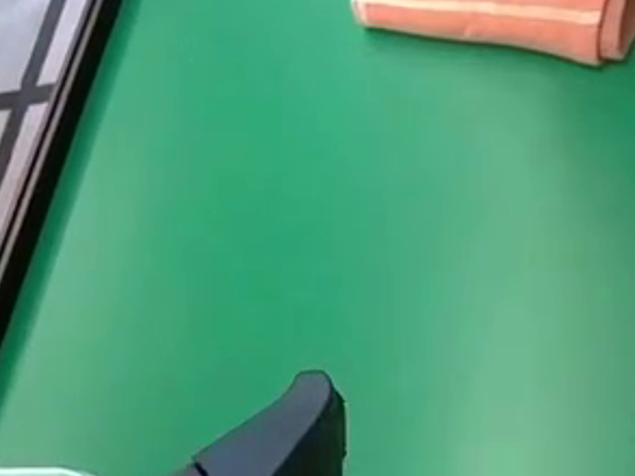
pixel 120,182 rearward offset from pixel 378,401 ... 18.8 centimetres.
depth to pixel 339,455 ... 9.6 centimetres.
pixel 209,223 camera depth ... 52.0 centimetres.
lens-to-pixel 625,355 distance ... 34.1 centimetres.
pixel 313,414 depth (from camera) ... 8.8 centimetres.
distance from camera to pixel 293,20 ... 58.1 centimetres.
